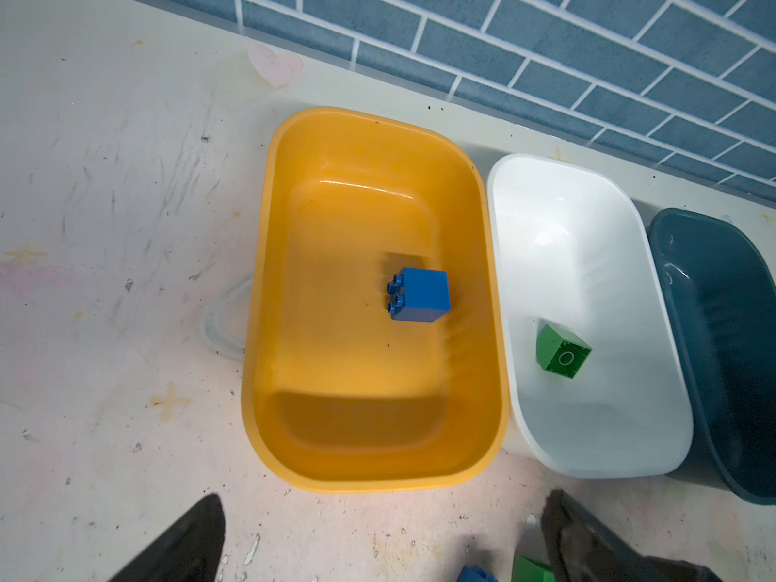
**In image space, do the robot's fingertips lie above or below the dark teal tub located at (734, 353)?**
below

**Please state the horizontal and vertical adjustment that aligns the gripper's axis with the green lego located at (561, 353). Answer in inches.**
6.3 inches to the right, then 2.7 inches down

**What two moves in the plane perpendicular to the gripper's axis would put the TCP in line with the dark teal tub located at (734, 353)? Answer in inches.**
14.5 inches to the right, then 3.7 inches down

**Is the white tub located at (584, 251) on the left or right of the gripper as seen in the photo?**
right

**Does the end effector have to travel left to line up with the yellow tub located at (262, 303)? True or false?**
true

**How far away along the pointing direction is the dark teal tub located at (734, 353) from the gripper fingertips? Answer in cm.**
22.1 centimeters

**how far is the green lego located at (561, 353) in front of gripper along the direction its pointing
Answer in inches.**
7.1 inches

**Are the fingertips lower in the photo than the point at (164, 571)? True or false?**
false

